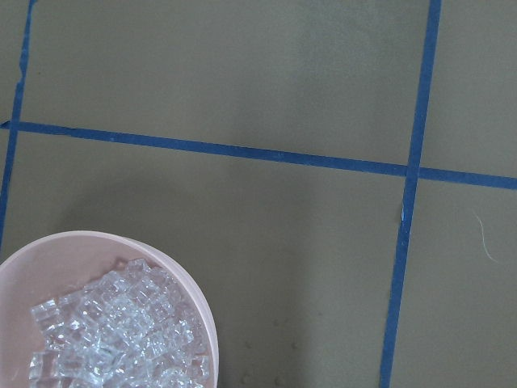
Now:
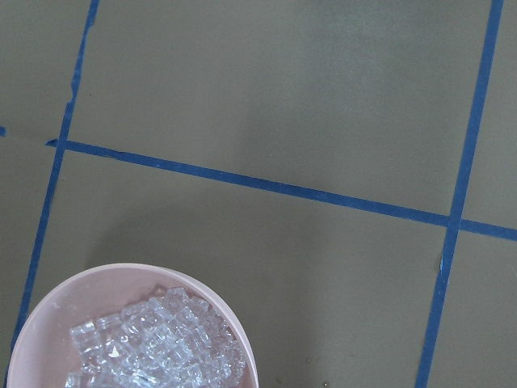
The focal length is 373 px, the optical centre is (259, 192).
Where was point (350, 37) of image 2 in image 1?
out of view
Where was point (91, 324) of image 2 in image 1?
[52, 301]
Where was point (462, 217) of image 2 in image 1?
[420, 165]
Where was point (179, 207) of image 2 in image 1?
[137, 179]
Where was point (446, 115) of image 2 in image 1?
[398, 63]
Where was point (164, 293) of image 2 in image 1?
[125, 266]
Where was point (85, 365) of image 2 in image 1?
[49, 344]
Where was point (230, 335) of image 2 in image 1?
[192, 303]
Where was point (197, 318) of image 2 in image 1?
[158, 288]
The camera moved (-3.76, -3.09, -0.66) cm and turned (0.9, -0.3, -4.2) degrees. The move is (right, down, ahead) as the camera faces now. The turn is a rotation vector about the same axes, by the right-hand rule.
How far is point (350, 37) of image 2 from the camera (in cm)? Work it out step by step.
Same point in image 1: out of view, so can't triangulate
Depth by eye: about 36.4 cm
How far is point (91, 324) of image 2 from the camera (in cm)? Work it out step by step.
Same point in image 1: (52, 301)
Lens distortion: small
Without the rotation = (52, 301) rotated by (-0.9, 0.3, 4.2) degrees = (46, 292)
Shift in x = 46 - 91 = -45 px
Pixels from centre = 46 - 259 = -213 px
Depth = (focal length * move right - pixels from centre * move ahead) / shift = (373 * (-3.76) - (-213) * (-0.66)) / (-45) = (-1402.48 - 140.58) / (-45) = -1543.06 / (-45) = 34.3 cm
